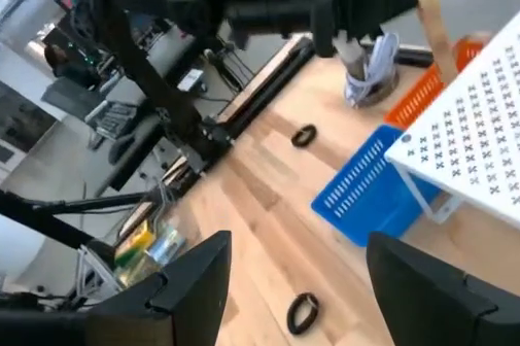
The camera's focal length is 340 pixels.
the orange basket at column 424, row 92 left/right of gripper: right
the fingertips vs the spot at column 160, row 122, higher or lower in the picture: lower
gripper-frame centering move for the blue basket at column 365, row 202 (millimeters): right by 128 / down by 133
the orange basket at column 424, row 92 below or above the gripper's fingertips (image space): above
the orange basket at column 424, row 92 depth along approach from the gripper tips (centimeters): 39.2
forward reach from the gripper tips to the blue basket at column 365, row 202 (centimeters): 34.5
